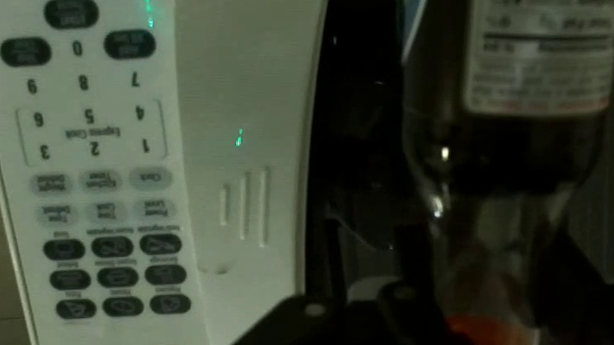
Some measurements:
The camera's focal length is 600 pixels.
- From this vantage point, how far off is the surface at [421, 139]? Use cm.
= 13.5
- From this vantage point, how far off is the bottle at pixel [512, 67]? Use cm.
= 12.1
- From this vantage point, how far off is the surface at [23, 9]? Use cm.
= 22.4
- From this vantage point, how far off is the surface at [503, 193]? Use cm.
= 13.1
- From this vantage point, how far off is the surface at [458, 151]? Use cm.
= 13.0
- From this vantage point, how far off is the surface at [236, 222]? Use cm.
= 20.3
